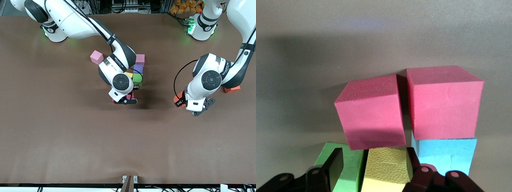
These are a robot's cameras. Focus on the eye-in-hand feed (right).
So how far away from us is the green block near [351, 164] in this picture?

~0.208 m

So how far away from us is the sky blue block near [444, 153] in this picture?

~0.164 m

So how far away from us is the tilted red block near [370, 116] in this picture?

~0.142 m

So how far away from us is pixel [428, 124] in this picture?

~0.150 m

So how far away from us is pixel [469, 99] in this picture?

~0.137 m

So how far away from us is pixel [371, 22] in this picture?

~0.168 m

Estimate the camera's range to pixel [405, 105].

~0.208 m

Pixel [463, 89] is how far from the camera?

~0.134 m

